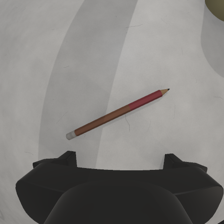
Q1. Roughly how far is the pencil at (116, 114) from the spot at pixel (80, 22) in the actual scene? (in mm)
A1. ~113 millimeters

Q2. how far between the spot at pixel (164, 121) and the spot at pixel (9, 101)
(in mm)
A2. ~192 millimeters

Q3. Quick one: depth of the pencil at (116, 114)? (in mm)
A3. ~118 millimeters

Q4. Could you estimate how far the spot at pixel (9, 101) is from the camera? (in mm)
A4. ~137 millimeters

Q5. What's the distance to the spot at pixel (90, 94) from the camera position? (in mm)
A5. ~125 millimeters

